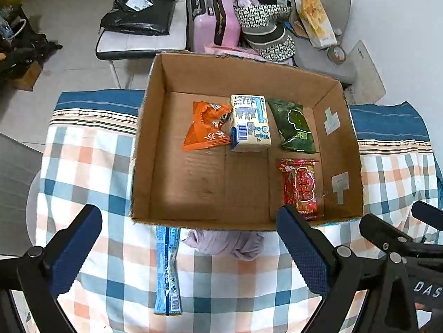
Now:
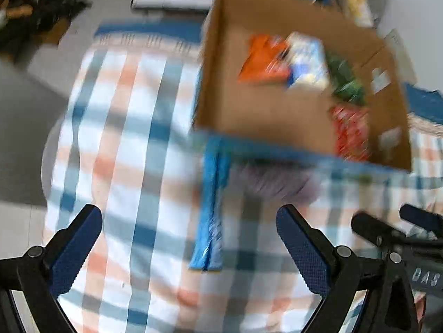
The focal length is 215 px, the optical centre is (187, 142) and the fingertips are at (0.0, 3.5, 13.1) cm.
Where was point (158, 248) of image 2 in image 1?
[127, 299]
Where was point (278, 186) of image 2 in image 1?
[224, 243]
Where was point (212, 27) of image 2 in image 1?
[149, 105]
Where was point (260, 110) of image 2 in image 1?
[204, 178]
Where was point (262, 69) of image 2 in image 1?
[204, 137]
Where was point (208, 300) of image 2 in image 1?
out of view
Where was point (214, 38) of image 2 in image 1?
[155, 112]
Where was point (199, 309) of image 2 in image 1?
out of view
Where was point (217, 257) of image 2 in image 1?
[176, 304]
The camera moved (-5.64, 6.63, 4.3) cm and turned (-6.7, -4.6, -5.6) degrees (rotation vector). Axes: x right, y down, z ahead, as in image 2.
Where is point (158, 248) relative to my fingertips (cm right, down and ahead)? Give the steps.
Match in image 1: (127, 299)
Lens distortion: too large to triangulate
Depth ≈ 25.5 cm
Right of the camera ≈ -3.8 cm
Down from the camera ≈ 13.8 cm
From the fingertips = (right, down, depth) - fingertips = (-3.8, 13.8, 25.5) - (0.0, 3.5, 13.1) = (-3.8, 10.3, 12.4) cm
Would closing now pinch that exact spot? no
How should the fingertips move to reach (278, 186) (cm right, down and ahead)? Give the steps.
Match in image 1: (224, 243)
Lens distortion: too large to triangulate
Depth ≈ 27.2 cm
Right of the camera ≈ 12.5 cm
Down from the camera ≈ 5.9 cm
From the fingertips = (right, down, depth) - fingertips = (12.5, 5.9, 27.2) - (0.0, 3.5, 13.1) = (12.5, 2.4, 14.1) cm
Would closing now pinch that exact spot? no
